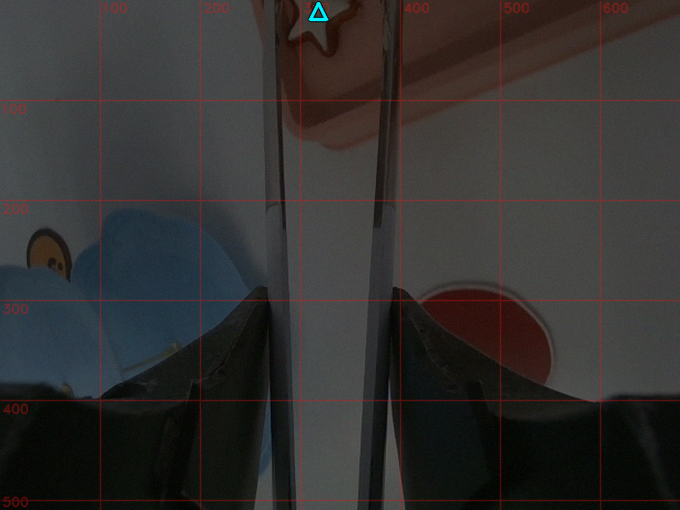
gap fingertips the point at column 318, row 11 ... 8 in
